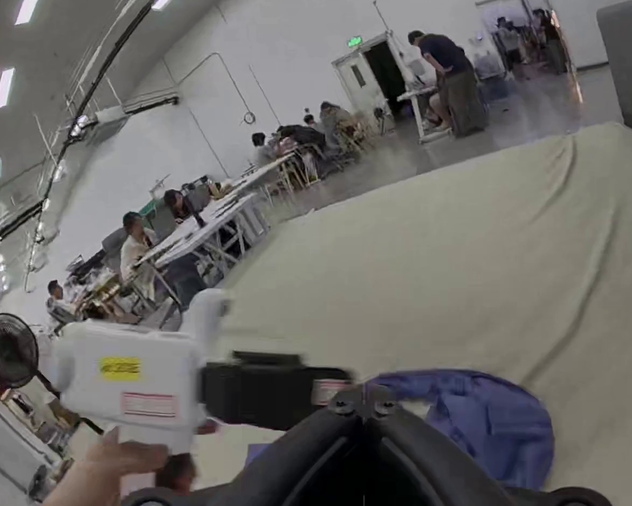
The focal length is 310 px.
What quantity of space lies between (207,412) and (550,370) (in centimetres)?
44.3

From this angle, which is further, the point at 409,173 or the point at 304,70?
the point at 304,70

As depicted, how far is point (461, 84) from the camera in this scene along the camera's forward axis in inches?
118.70

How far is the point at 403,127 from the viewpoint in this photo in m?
6.101

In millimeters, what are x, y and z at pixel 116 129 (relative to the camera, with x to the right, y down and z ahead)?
(-4683, -2760, 5803)

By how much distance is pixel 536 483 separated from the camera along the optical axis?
0.224 metres

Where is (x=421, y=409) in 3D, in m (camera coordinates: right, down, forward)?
(0.154, 0.241, 0.409)

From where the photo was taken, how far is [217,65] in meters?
7.224

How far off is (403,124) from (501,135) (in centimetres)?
382.7

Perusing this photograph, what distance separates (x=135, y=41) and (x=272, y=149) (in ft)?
17.177

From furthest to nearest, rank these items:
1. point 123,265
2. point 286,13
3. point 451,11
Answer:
1. point 286,13
2. point 451,11
3. point 123,265

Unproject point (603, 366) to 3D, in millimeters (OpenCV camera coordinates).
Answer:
(394, 164, 278)

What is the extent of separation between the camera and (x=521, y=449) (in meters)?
0.264

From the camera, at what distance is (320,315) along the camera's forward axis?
2.601 feet

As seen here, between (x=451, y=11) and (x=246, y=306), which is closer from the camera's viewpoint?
(x=246, y=306)

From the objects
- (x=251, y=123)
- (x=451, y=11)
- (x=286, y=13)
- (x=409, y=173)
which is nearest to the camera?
(x=409, y=173)

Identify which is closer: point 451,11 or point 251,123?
point 451,11

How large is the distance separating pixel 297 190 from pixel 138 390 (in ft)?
17.908

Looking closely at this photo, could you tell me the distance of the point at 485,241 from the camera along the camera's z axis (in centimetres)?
67.8

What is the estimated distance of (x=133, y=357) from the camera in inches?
6.72

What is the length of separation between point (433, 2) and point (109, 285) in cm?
763.2

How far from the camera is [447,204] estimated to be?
95.6 cm

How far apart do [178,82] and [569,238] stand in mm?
10173
